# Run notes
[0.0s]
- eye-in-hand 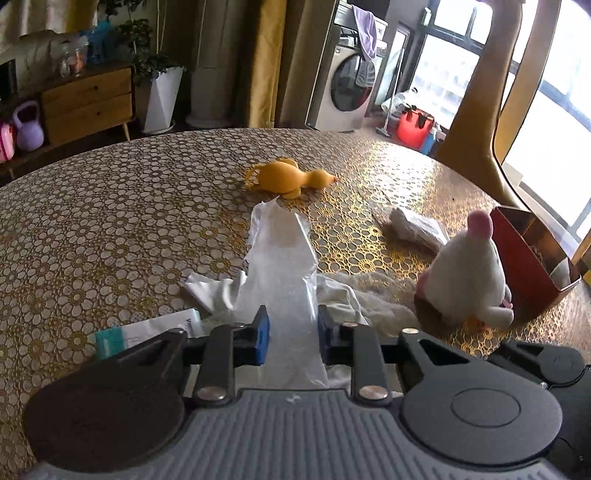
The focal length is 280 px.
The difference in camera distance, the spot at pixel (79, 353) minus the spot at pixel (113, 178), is -0.16 metres.
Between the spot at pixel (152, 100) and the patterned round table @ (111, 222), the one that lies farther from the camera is the spot at pixel (152, 100).
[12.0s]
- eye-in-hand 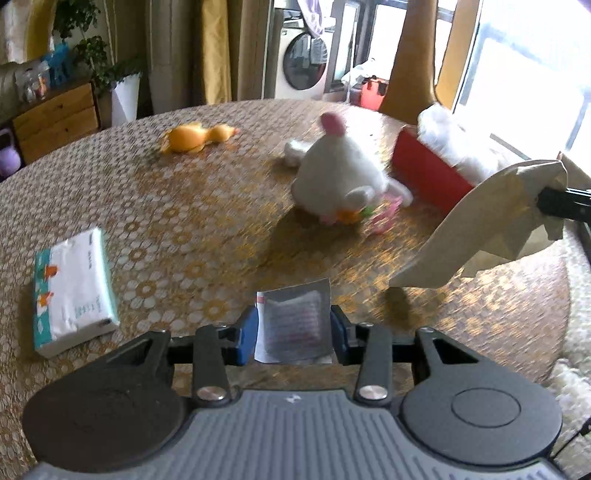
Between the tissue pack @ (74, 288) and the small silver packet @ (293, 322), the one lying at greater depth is the tissue pack.
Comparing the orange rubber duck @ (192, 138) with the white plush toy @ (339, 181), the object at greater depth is the orange rubber duck.
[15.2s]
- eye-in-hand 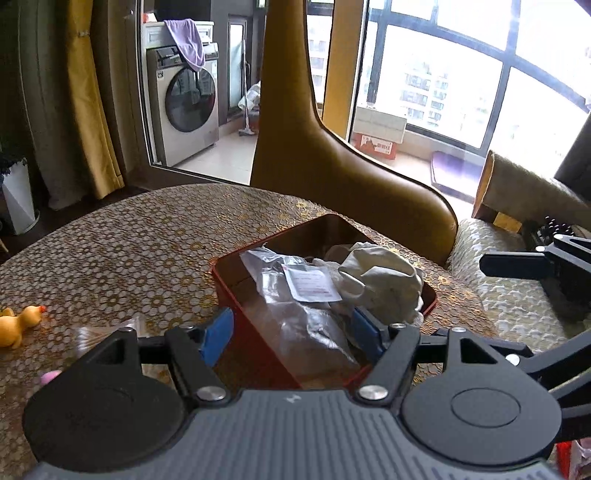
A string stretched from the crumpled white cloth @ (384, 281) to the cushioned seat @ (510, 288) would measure 0.40 metres.
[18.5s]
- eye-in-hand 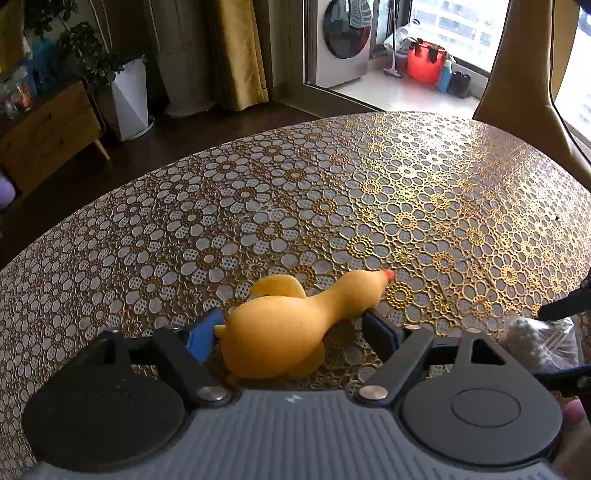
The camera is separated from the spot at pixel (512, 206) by 0.21 metres.
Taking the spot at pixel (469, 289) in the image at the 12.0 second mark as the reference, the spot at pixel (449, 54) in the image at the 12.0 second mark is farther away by 0.50 metres.
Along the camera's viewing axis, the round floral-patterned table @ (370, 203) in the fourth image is 0.21 metres out.
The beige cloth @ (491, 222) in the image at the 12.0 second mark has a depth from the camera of 0.15 metres.
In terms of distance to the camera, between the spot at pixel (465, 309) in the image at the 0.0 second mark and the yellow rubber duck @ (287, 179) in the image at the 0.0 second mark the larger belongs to the yellow rubber duck @ (287, 179) in the image at the 0.0 second mark.
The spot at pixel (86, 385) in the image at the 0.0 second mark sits 0.05 metres from the camera.
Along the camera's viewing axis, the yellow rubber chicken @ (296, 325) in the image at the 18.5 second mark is 0.12 metres out.
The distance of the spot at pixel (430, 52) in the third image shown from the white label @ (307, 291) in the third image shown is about 2.34 metres.
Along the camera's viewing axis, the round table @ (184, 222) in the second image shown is 0.27 metres out.
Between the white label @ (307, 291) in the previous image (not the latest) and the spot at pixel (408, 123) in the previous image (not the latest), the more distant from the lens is the spot at pixel (408, 123) in the previous image (not the latest).
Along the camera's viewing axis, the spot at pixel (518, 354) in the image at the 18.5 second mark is 0.12 metres out.
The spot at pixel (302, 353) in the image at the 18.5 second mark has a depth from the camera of 0.12 metres.
